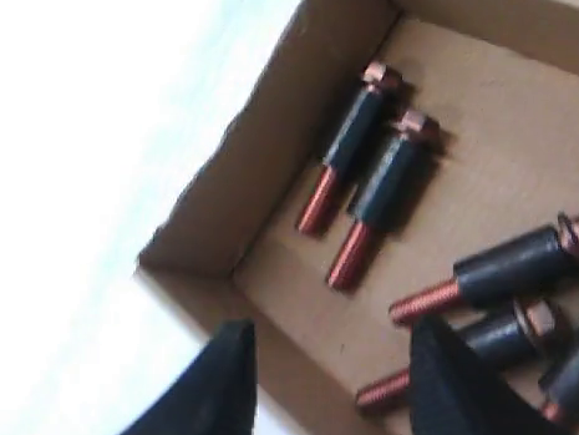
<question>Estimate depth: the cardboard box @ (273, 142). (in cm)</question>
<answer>About 24.3 centimetres.</answer>
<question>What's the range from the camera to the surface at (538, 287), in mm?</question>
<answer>The surface at (538, 287) sits about 197 millimetres away.</answer>
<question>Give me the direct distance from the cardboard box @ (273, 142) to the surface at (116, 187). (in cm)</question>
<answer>I get 12.7 centimetres.</answer>
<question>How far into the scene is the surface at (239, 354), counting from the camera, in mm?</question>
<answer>About 107 millimetres.</answer>
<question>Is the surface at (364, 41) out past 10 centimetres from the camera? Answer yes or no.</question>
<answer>Yes</answer>
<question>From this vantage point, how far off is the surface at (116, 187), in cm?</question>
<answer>33.5 centimetres, roughly.</answer>
